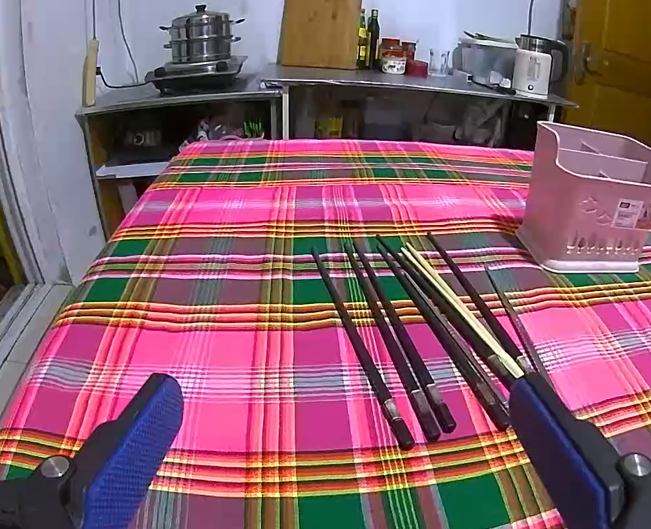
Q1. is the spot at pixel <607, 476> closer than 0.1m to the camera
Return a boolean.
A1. true

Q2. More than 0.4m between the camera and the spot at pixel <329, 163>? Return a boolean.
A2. true

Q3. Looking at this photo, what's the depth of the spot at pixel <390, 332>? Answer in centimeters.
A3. Looks like 32.8cm.

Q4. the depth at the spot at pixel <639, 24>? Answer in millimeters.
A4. About 1220mm from the camera.

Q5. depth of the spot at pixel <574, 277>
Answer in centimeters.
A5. Maybe 39.1cm.

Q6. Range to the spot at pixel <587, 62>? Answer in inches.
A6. Around 52.3in.

